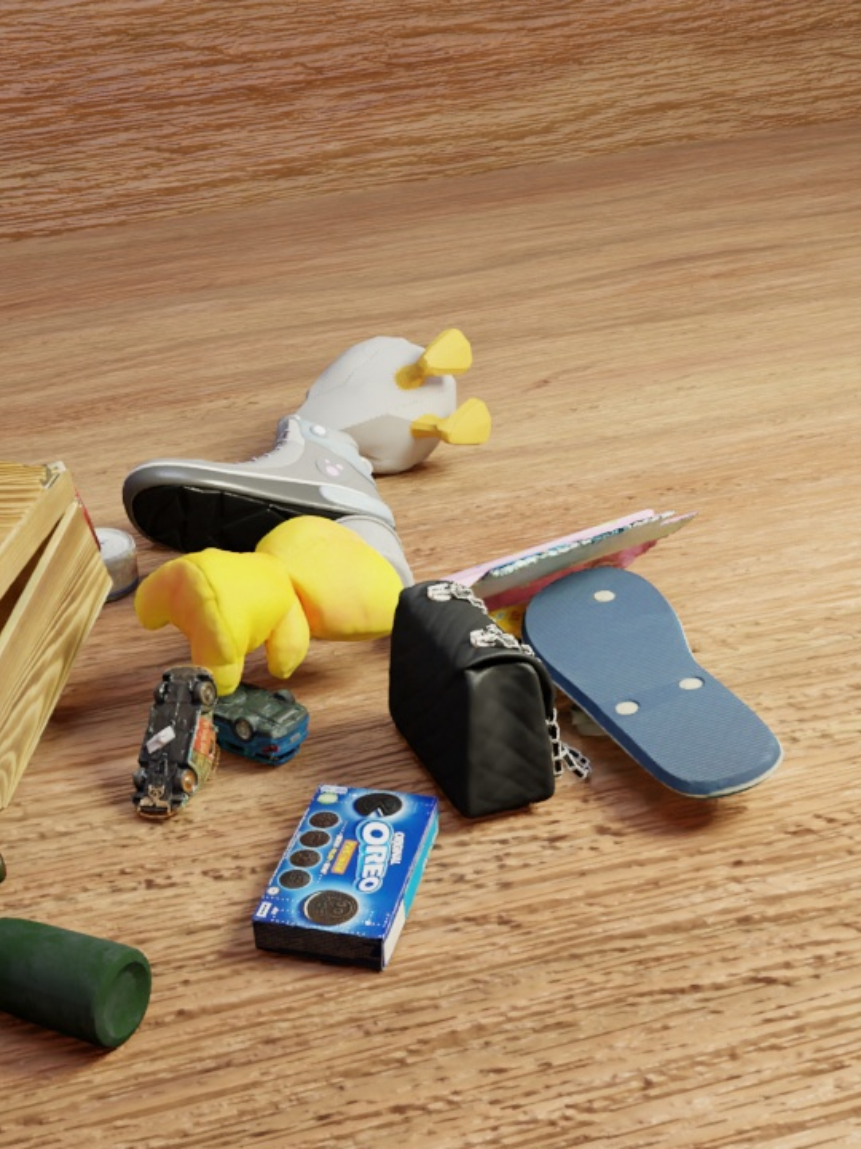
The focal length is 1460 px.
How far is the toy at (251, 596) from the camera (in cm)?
109.9
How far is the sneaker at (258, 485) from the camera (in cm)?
129.5
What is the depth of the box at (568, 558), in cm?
117.2
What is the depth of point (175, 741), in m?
1.003
